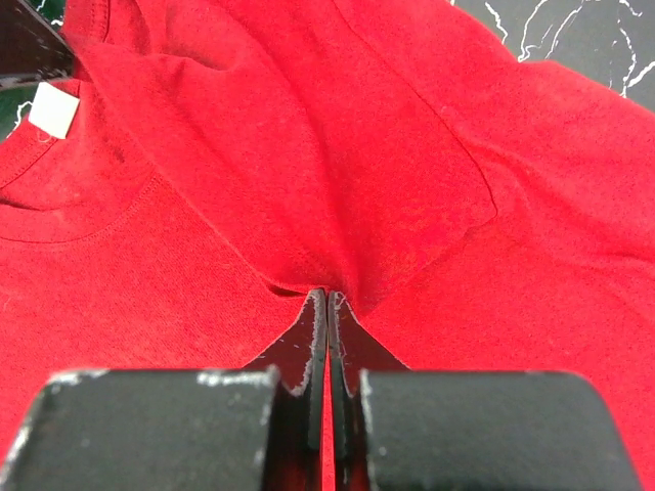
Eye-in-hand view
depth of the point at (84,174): 0.233 meters
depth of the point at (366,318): 0.217 meters
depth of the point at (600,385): 0.207 meters
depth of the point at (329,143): 0.203 meters
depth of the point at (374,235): 0.195 meters
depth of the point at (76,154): 0.234 meters
